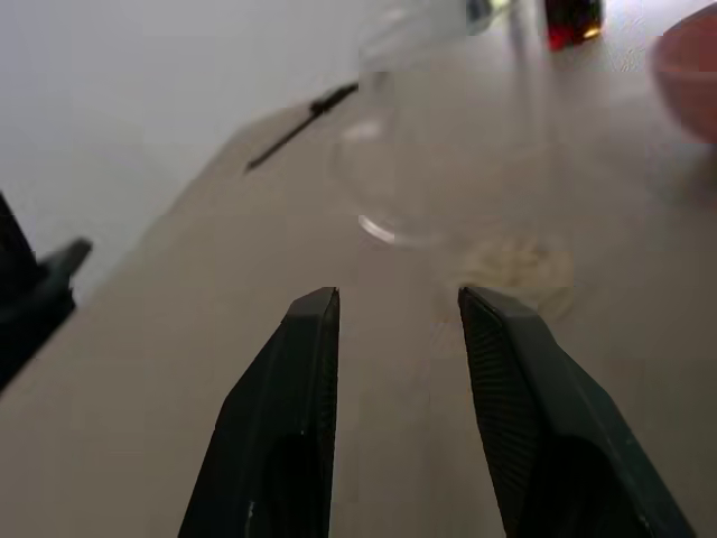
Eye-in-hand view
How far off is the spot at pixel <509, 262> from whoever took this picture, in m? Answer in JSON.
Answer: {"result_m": 0.24}
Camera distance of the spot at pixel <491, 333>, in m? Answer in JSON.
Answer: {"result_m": 0.08}
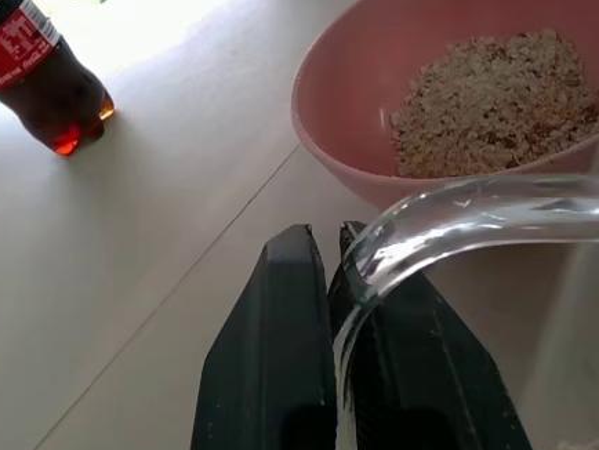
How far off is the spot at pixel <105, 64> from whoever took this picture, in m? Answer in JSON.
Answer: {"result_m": 0.45}
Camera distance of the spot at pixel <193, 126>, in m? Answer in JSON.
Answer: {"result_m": 0.34}
